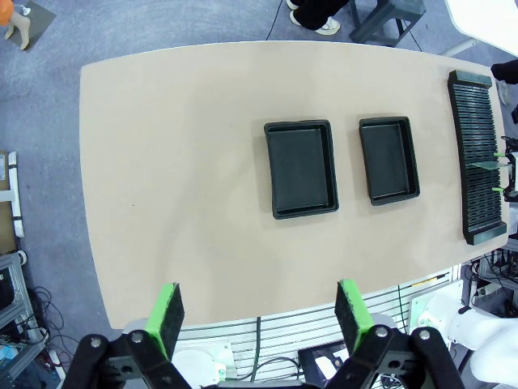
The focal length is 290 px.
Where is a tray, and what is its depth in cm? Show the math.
Position in the image: (299, 145)
Endpoints: (297, 121), (306, 215)
Apparent span = sqrt((306 - 297)^2 + (215 - 121)^2) = 94 px
Actual span ≈ 18.9 cm
Distance from the camera = focal length * actual span / apparent span = 290 * 18.9 / 94 = 58.3 cm
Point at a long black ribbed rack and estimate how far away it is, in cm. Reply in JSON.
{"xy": [482, 224], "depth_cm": 66.6}
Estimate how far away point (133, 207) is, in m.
0.56
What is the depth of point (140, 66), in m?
0.54
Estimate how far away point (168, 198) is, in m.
0.57
